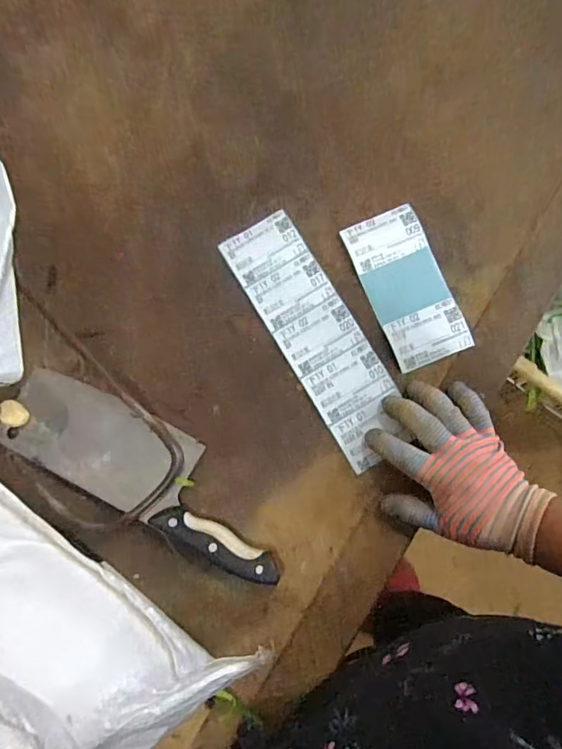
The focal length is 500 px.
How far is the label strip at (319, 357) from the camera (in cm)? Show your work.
Opposite edges: (235, 234), (375, 464)
Physical size ≈ 25.0 cm
Size in pixels = √((375 - 235)² + (464 - 234)²) = 269 px
Depth = focal length × physical size / size in pixels = 500 × 25.0 / 269 = 46.5 cm
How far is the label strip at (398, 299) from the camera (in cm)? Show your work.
Opposite edges: (374, 216), (439, 360)
Physical size ≈ 14.8 cm
Size in pixels = √((439 - 374)² + (360 - 216)²) = 158 px
Depth = focal length × physical size / size in pixels = 500 × 14.8 / 158 = 46.8 cm
